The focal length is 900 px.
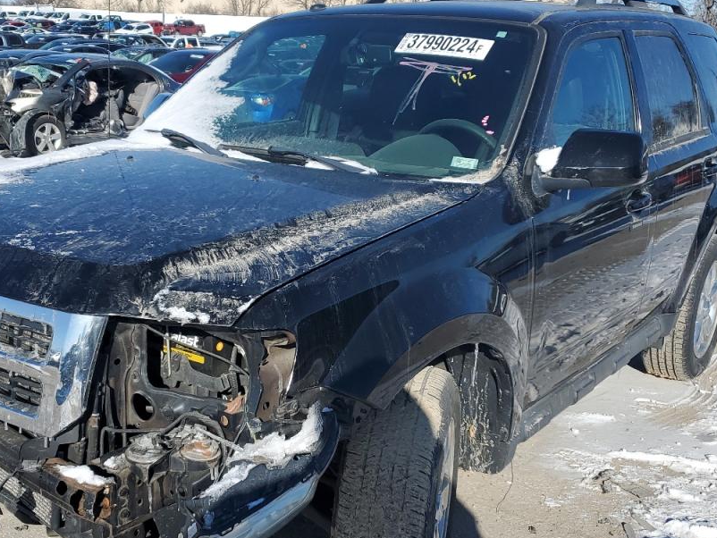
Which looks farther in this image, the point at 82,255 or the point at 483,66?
the point at 483,66

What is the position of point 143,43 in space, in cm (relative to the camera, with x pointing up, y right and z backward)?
(725, -692, -2901)

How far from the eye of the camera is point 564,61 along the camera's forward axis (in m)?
3.57

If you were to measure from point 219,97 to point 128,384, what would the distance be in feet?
6.55

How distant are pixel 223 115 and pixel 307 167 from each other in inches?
28.7

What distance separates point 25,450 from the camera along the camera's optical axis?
2412 mm

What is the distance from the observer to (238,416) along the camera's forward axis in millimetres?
2349

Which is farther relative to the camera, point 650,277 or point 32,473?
point 650,277

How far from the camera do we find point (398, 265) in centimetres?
265

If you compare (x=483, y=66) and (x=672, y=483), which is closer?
(x=483, y=66)

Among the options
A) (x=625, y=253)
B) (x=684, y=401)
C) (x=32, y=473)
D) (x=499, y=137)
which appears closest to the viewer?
(x=32, y=473)

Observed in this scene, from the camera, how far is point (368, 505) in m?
2.60

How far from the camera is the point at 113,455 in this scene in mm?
2361

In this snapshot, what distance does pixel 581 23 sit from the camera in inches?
149

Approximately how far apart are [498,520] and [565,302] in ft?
3.16

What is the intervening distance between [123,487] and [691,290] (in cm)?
385

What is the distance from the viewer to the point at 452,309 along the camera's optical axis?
277 centimetres

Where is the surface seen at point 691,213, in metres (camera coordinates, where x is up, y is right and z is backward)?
(0.28, 1.70, -4.74)

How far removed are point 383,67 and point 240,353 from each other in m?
1.74

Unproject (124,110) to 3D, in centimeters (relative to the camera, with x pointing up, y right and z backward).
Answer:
(222, -328, -1260)

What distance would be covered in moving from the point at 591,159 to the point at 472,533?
1546 millimetres

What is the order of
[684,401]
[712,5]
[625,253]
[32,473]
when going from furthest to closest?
[712,5] > [684,401] > [625,253] > [32,473]

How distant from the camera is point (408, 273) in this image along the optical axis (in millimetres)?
2670
